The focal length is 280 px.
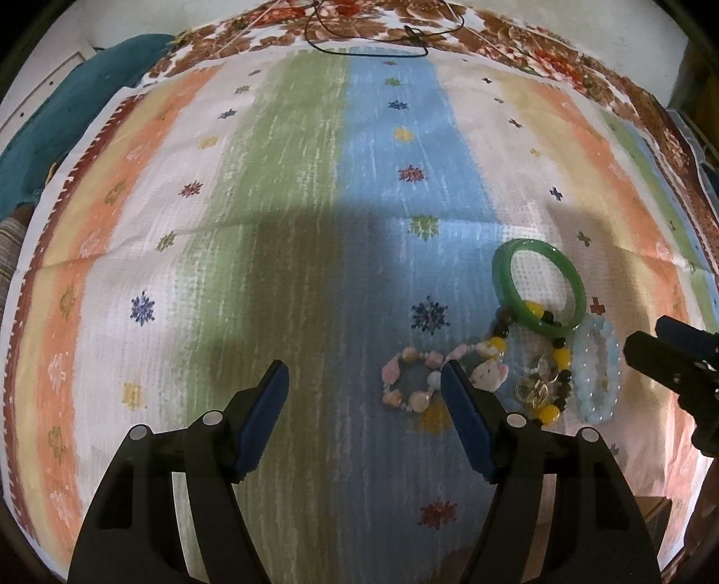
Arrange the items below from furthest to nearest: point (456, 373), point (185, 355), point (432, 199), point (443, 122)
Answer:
1. point (443, 122)
2. point (432, 199)
3. point (185, 355)
4. point (456, 373)

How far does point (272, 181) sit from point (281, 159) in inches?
1.04

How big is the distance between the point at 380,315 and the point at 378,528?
0.399 feet

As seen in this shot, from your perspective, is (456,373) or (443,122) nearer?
(456,373)

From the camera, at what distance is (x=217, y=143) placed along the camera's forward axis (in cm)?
21.2

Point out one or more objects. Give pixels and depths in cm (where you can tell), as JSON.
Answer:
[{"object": "pale blue bead bracelet", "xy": [600, 370]}, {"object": "thin black cord", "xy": [369, 40]}, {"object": "green bangle", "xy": [539, 287]}, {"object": "pink stone bracelet", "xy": [417, 377]}, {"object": "striped cloth", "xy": [292, 202], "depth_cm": 18.3}, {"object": "teal cloth", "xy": [67, 112]}]

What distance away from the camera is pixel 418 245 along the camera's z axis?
6.69 inches

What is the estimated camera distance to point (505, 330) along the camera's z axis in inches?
5.82

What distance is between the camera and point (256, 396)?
0.277ft

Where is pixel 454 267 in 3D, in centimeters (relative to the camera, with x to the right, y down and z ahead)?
(5.6, -1.8, 16.6)

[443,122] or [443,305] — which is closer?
[443,305]

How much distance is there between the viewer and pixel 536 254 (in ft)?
0.561

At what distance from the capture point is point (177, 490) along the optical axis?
103mm

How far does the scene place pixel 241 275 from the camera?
16.0 cm

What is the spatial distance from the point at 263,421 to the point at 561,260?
20.9cm

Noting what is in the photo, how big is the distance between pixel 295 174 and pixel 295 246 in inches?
2.66

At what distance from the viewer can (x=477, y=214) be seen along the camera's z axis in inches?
7.14

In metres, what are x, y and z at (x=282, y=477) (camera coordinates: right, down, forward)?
(-0.042, 0.093, 0.116)
